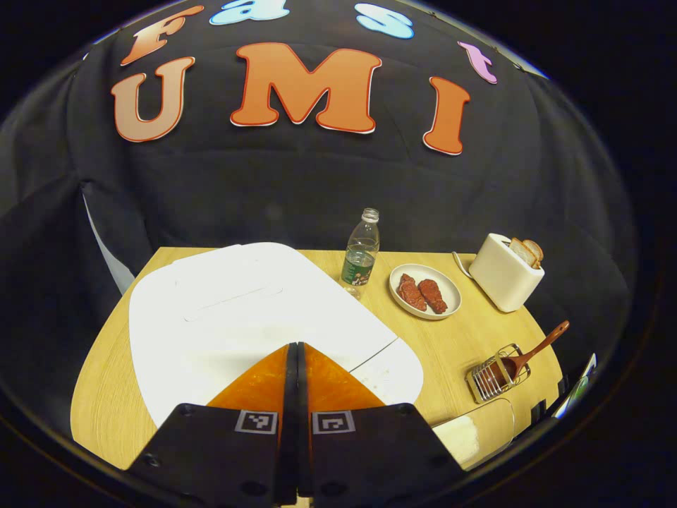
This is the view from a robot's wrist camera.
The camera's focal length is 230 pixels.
The actual distance between the point at (401, 149) and the point at (215, 109) is close to 50 cm.
In the real scene, the point at (419, 259) and the point at (407, 170) are separated by 31 cm, point to point.
In this image, the depth of the point at (448, 268) is roughly 66 cm.
The camera sees the point at (152, 216) at a depth of 58 cm.
Of the point at (215, 109) and the point at (401, 149), the camera is closer to the point at (215, 109).
The photo places the point at (407, 170) at a depth of 58 cm.
